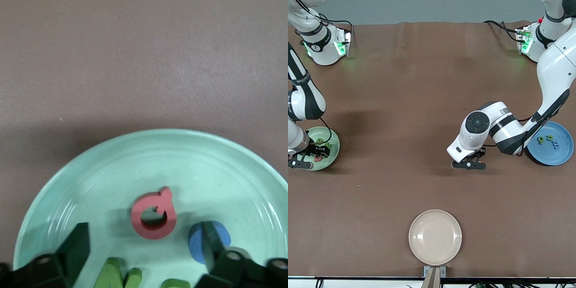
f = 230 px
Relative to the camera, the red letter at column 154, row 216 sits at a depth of 0.169 meters.
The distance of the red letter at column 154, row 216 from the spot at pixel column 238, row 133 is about 0.085 meters.
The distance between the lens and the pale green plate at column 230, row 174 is 0.157 meters.
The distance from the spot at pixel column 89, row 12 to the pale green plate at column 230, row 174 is 0.144 meters.
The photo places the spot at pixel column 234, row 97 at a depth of 0.158 meters.
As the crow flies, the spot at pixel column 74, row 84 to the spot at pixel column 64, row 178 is 0.063 meters.
